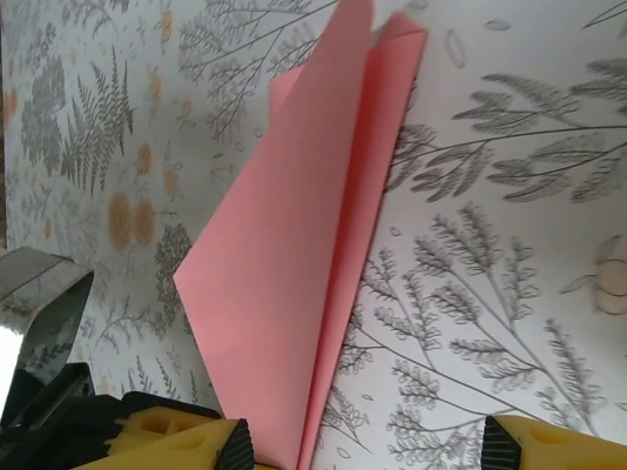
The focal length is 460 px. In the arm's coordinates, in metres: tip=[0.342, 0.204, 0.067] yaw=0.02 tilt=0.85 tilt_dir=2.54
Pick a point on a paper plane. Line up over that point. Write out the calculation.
Paper plane: at (299, 264)
Spot straight below the gripper: (492, 387)
Gap right in the image ≈ -0.051 m
Gap up in the image ≈ 0.037 m
Image right, in the arm's axes = (cos(yaw), sin(yaw)) = (cos(0.02), sin(0.02)) = (1.000, 0.020)
Image up, in the arm's axes = (-sin(yaw), cos(yaw)) = (-0.020, 1.000)
Move = gap right × image right + gap up × image up = -0.051 × (1.000, 0.020) + 0.037 × (-0.020, 1.000) = (-0.052, 0.036) m
Target = tip + move = (0.342, 0.204) + (-0.052, 0.036) = (0.290, 0.240) m
Length of the move = √((-0.052)² + 0.036²) = 0.063 m
Lined up before moving (within 0.02 m)? 0.063 ≥ 0.02, so no
